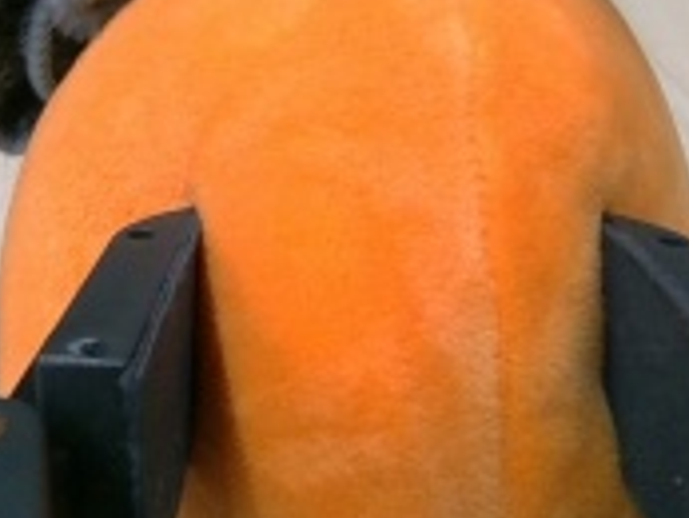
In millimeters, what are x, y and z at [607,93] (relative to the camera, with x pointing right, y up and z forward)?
(30, 19, 99)

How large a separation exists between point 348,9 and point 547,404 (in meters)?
0.047

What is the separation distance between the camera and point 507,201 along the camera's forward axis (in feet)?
0.291

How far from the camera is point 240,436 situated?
88 mm

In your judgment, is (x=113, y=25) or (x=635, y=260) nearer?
(x=635, y=260)

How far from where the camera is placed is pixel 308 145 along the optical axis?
0.091 metres

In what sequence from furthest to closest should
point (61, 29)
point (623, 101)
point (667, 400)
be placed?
point (61, 29)
point (623, 101)
point (667, 400)

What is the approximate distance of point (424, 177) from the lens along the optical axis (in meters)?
0.089

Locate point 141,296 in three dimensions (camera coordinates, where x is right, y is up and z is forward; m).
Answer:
(-0.018, -0.003, 0.078)

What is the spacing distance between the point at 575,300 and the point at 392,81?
3.0 centimetres

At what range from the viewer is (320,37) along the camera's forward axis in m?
0.095

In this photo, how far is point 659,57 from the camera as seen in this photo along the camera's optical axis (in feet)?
0.887

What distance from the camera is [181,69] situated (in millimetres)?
100

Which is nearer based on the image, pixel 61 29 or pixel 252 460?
pixel 252 460

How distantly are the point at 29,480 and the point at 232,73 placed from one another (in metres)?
0.052

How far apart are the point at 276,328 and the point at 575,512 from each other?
34 mm

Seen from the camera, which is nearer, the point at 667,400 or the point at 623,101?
the point at 667,400

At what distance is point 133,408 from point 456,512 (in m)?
0.032

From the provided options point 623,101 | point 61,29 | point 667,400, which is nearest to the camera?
point 667,400

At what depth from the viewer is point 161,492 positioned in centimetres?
7.7

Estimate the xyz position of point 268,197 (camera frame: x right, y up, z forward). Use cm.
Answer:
(-0.8, 0.7, 9.1)

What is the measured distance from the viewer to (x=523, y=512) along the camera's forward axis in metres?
0.083

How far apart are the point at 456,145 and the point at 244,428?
0.118 ft
